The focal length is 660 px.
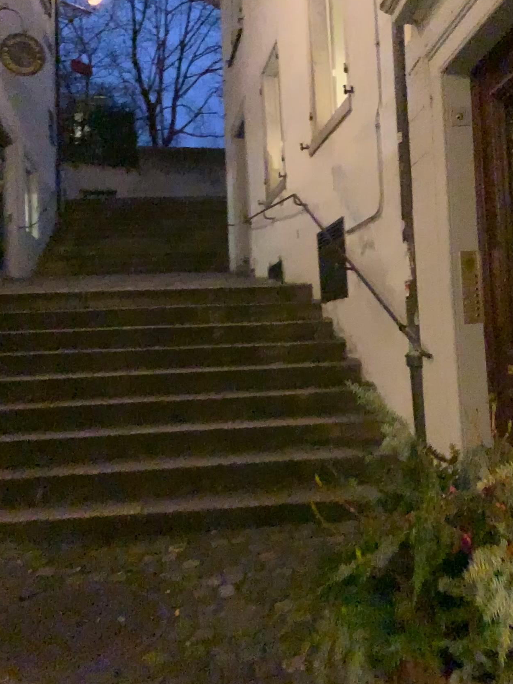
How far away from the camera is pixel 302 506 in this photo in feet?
11.7

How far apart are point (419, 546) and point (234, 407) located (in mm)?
3263

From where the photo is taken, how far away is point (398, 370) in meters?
3.86

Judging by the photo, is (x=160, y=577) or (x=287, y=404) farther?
(x=287, y=404)

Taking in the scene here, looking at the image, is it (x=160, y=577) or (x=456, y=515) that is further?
(x=160, y=577)

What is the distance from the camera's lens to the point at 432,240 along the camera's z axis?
3079 mm

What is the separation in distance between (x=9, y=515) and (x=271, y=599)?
159 cm

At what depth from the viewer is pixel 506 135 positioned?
2690 millimetres

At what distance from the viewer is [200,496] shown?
3665mm

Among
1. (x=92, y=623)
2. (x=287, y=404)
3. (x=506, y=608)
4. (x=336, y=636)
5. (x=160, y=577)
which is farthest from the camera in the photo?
(x=287, y=404)

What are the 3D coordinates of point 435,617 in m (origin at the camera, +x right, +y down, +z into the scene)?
(0.32, 0.49, 1.20)

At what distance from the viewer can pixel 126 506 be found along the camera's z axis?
359 centimetres

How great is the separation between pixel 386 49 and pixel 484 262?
168cm

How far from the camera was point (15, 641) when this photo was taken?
2442 mm

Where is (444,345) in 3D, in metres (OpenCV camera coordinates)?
(0.86, 0.02, 3.01)

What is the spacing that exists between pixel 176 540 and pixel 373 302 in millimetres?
1934

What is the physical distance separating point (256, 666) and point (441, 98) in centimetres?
249

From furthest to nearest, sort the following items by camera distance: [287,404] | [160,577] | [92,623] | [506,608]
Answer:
[287,404], [160,577], [92,623], [506,608]

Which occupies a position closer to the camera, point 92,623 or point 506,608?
point 506,608

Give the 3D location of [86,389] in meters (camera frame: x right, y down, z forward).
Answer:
(-1.20, 0.33, 4.67)

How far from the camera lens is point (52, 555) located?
10.4 ft

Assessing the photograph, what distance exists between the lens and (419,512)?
1.24 meters

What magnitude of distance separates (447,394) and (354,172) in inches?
83.8
